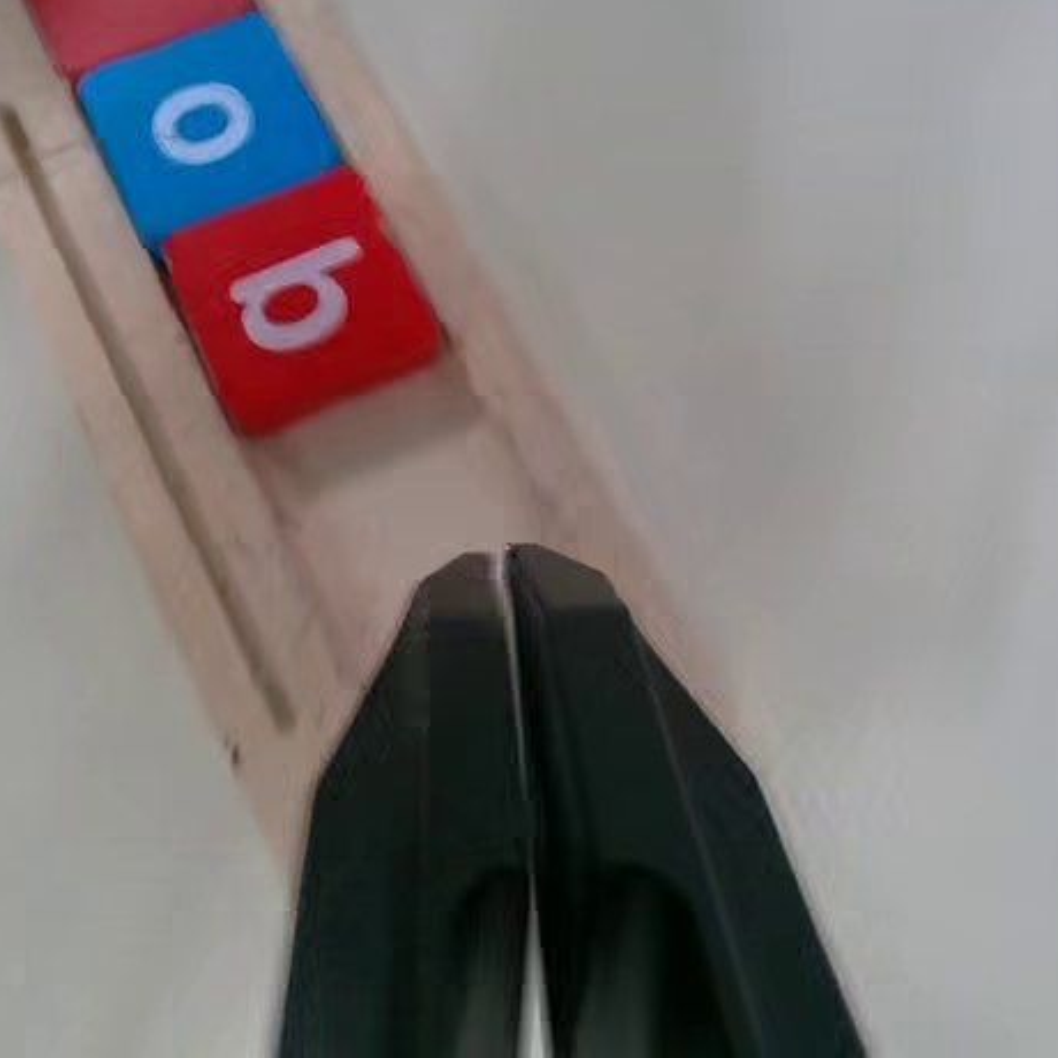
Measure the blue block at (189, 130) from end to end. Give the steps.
True size ≈ 3.1 cm
Endpoints: (111, 168), (300, 78)
Size in the image = √((300 - 111)² + (168 - 78)²) = 209 px
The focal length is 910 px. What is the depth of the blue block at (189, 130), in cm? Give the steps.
Depth = focal length × true size / size in the image = 910 × 3.1 / 209 = 13.5 cm
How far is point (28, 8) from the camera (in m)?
0.144
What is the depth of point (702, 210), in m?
0.141
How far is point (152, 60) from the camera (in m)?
0.135
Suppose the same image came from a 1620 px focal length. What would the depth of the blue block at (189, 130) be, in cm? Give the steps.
Depth = focal length × true size / size in the image = 1620 × 3.1 / 209 = 24.0 cm
